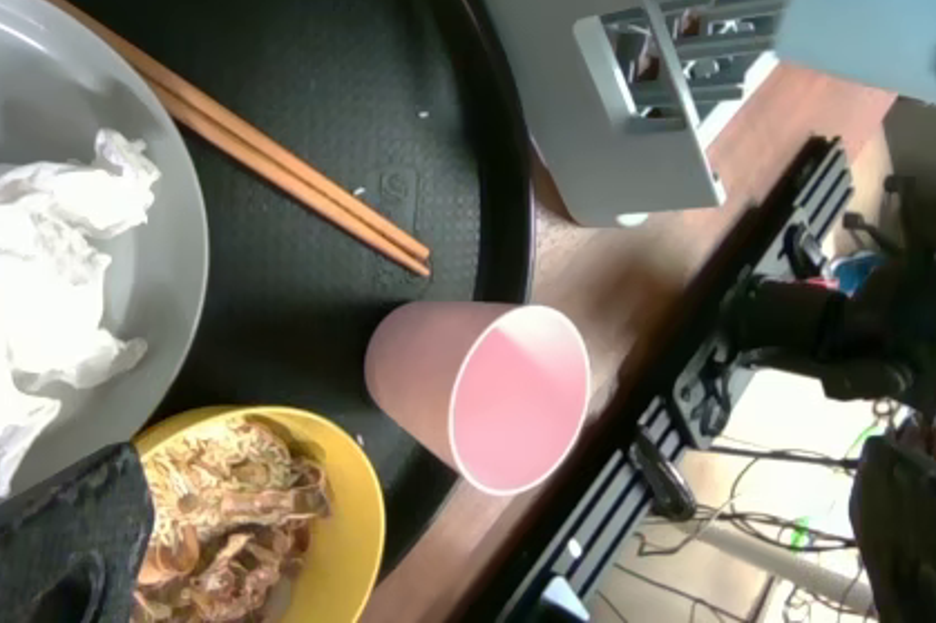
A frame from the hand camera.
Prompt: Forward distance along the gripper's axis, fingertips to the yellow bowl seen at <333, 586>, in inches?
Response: 5.3 in

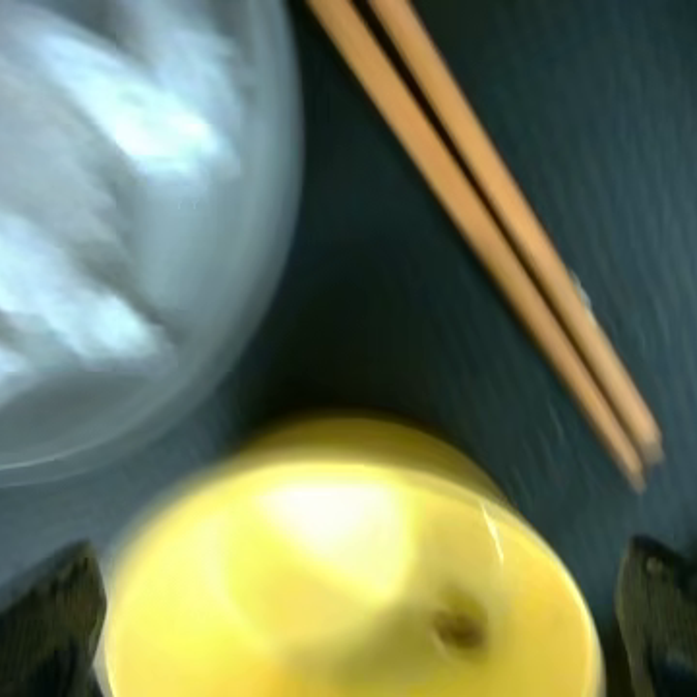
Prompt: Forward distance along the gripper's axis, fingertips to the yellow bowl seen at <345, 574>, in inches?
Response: 3.1 in

